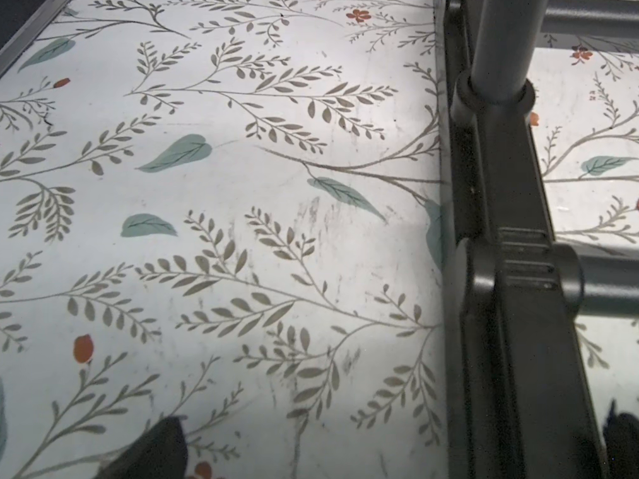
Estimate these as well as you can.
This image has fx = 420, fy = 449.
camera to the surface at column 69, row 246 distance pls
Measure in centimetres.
18.9 centimetres
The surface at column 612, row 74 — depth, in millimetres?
214 millimetres
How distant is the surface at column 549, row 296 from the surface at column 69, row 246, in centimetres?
17.8 centimetres
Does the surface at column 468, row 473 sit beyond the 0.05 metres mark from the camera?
Yes
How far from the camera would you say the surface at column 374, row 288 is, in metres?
0.163 metres
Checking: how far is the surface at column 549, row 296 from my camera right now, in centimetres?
11.3 centimetres
